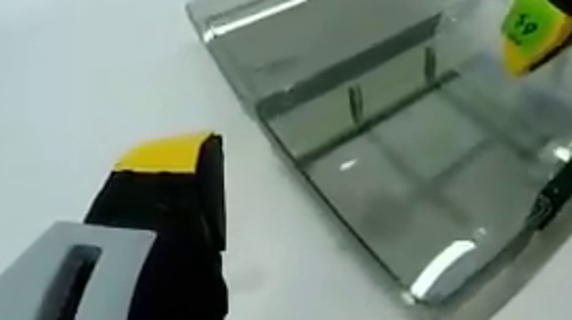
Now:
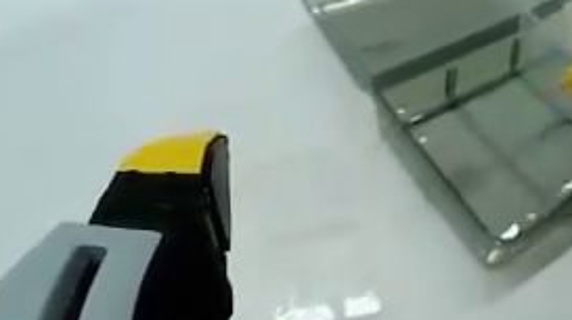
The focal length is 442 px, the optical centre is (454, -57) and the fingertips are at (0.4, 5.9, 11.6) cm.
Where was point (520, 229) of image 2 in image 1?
[449, 277]
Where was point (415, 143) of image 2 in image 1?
[311, 183]
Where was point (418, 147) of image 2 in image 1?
[314, 188]
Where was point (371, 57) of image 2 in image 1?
[263, 78]
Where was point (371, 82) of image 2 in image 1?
[257, 110]
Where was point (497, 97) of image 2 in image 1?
[413, 115]
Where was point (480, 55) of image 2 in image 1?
[389, 68]
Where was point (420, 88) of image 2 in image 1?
[319, 113]
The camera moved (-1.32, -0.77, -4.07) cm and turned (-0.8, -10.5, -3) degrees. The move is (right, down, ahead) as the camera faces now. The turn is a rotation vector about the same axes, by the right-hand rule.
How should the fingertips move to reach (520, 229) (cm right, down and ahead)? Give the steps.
Same point in image 1: (449, 277)
Lens distortion: too large to triangulate
Estimated depth ≈ 15.2 cm
Right of the camera ≈ 2.7 cm
Down from the camera ≈ 11.8 cm
Offset = (right, down, depth) − fingertips = (2.7, 11.8, 15.2) − (0.4, 5.9, 11.6) = (2.3, 5.9, 3.6) cm
Between the fingers? no
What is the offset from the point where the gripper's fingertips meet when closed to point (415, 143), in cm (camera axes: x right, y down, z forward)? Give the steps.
Same point in image 1: (311, 183)
Lens distortion: too large to triangulate
Estimated depth ≈ 18.9 cm
Right of the camera ≈ -1.8 cm
Down from the camera ≈ 9.3 cm
Offset = (right, down, depth) − fingertips = (-1.8, 9.3, 18.9) − (0.4, 5.9, 11.6) = (-2.2, 3.4, 7.3) cm
Between the fingers? no
